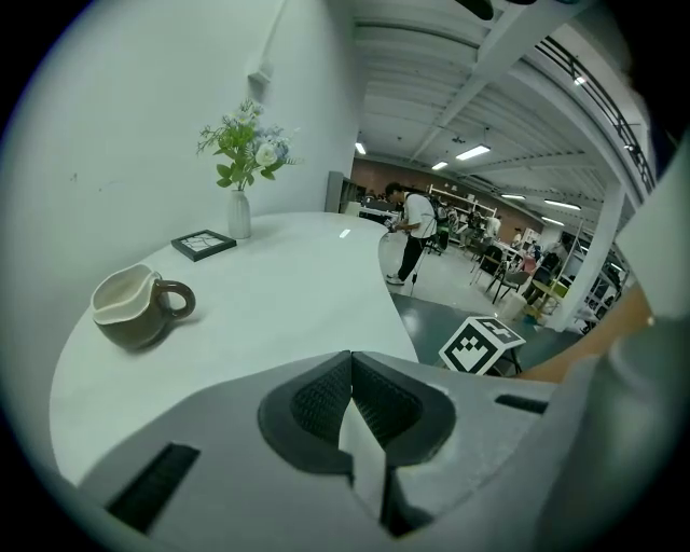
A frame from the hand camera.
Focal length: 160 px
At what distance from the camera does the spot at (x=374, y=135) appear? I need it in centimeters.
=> The spot at (x=374, y=135) is at a depth of 268.8 centimeters.
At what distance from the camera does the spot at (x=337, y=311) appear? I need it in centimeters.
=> The spot at (x=337, y=311) is at a depth of 22.7 centimeters.
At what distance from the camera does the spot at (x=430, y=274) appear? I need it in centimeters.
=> The spot at (x=430, y=274) is at a depth of 235.1 centimeters.
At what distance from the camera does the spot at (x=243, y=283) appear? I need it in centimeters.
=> The spot at (x=243, y=283) is at a depth of 23.9 centimeters.
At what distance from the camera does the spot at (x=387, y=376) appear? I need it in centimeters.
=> The spot at (x=387, y=376) is at a depth of 7.1 centimeters.
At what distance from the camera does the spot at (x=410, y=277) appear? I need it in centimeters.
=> The spot at (x=410, y=277) is at a depth of 218.6 centimeters.
